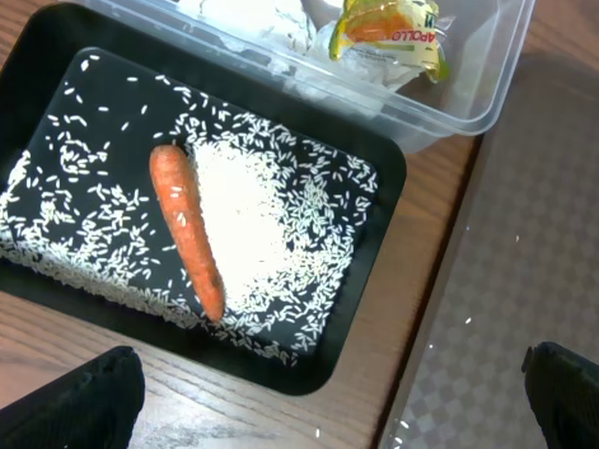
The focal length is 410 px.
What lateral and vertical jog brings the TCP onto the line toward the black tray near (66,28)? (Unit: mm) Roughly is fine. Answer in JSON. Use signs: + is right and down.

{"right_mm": -185, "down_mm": -67}

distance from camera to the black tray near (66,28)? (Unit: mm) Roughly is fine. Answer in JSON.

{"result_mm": 287}

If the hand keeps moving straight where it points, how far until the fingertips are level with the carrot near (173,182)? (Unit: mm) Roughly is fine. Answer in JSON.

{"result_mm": 193}

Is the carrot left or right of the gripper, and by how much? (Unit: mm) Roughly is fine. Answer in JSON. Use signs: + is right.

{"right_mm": -107}

